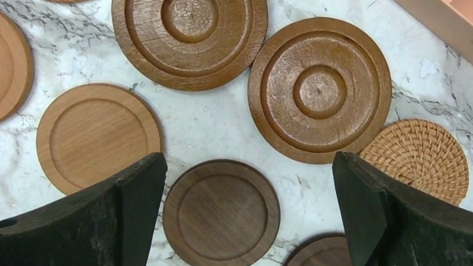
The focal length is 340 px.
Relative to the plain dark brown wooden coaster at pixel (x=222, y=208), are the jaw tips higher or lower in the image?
In the image, the jaw tips appear higher than the plain dark brown wooden coaster at pixel (x=222, y=208).

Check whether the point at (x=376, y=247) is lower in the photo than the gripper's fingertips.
Yes.

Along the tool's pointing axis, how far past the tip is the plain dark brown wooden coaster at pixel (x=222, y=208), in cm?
About 2.9 cm along the axis.

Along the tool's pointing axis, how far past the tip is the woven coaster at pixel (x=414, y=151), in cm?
About 6.5 cm along the axis.

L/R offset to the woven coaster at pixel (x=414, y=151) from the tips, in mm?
Around 127 mm right.

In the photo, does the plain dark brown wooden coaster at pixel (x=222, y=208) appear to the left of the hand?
Yes.

